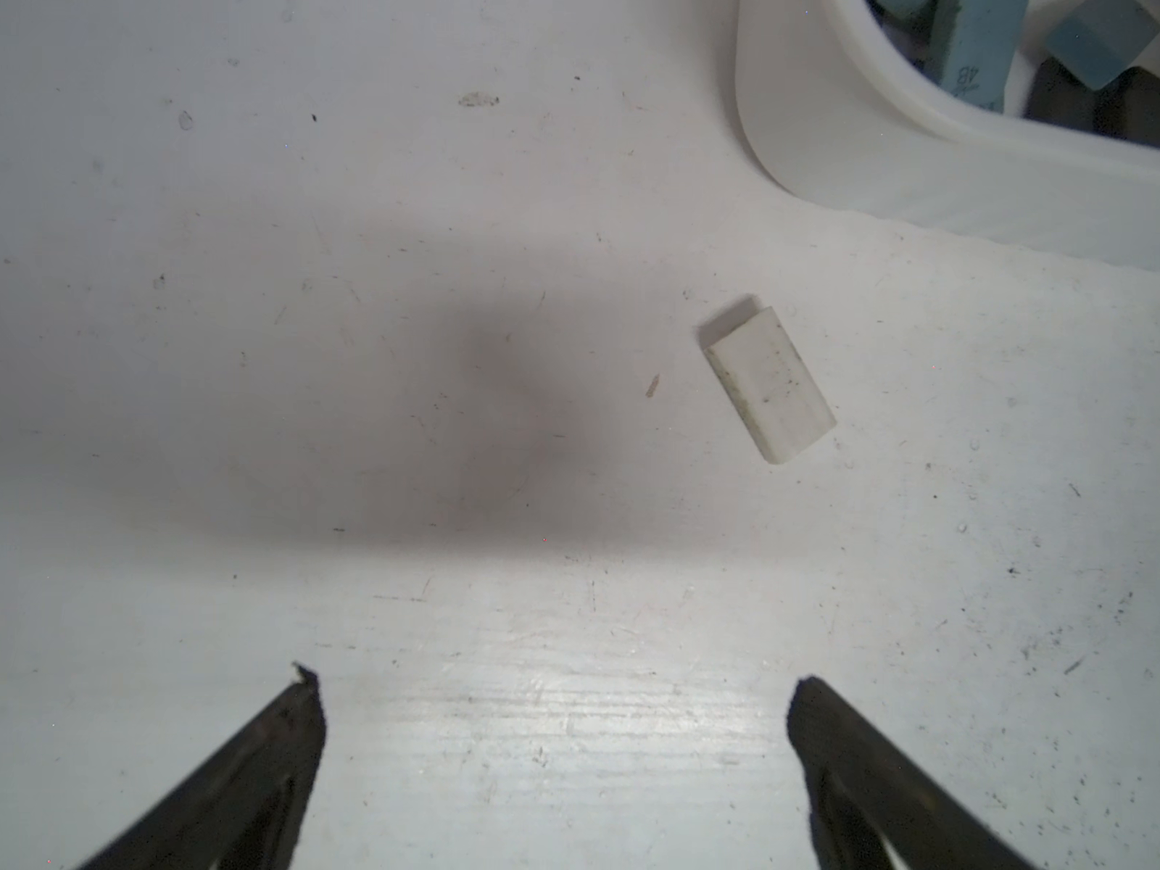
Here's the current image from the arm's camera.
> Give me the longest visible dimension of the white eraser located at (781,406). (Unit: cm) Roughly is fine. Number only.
4
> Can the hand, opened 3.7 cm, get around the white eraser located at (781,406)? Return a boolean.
True
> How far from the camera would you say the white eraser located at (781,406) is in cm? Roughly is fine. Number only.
16
